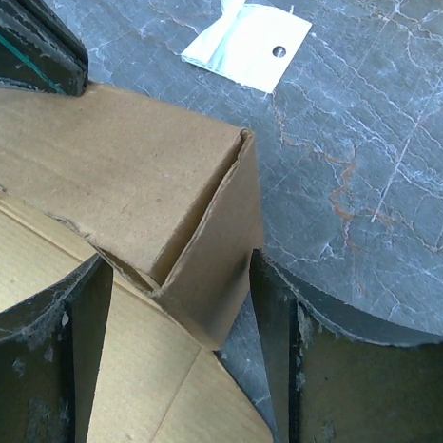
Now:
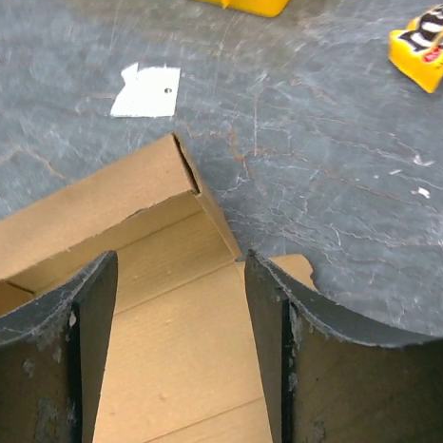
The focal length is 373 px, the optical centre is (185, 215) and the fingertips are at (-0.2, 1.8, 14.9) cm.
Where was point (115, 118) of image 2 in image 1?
[186, 63]
